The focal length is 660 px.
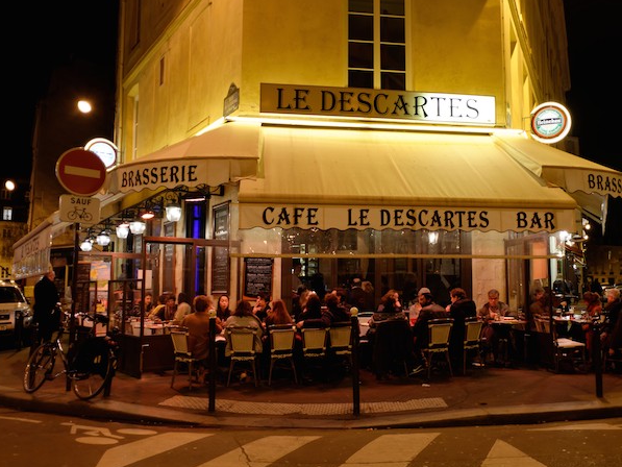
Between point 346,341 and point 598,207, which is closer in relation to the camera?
point 346,341

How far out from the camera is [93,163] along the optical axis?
10438mm

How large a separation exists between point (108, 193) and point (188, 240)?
1.59 metres

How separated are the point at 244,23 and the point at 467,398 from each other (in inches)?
321

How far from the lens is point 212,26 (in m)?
14.3

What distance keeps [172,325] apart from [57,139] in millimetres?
27341

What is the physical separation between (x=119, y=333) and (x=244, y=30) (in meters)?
6.14

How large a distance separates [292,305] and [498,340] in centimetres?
420

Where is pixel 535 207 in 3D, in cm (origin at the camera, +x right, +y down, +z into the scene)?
(358, -41, 1034)

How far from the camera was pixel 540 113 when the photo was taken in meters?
13.5

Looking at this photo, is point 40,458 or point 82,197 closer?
point 40,458

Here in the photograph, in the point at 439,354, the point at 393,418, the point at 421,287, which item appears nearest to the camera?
the point at 393,418

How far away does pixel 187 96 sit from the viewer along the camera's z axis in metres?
15.6

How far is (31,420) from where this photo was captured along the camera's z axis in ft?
27.5

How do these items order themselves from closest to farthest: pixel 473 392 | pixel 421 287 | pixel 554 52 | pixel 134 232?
1. pixel 473 392
2. pixel 421 287
3. pixel 134 232
4. pixel 554 52

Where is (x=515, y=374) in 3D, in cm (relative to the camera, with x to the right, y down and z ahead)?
(350, 242, 1108)

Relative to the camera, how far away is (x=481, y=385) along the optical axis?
1006 cm

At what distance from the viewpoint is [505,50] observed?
13.8m

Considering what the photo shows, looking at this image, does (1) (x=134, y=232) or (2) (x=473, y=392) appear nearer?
(2) (x=473, y=392)

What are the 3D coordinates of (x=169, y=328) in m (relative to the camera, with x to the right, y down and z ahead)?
(-2.47, 1.67, 11.74)

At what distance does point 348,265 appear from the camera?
1468cm

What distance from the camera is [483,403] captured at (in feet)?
28.0

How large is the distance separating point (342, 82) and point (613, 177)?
5377 mm
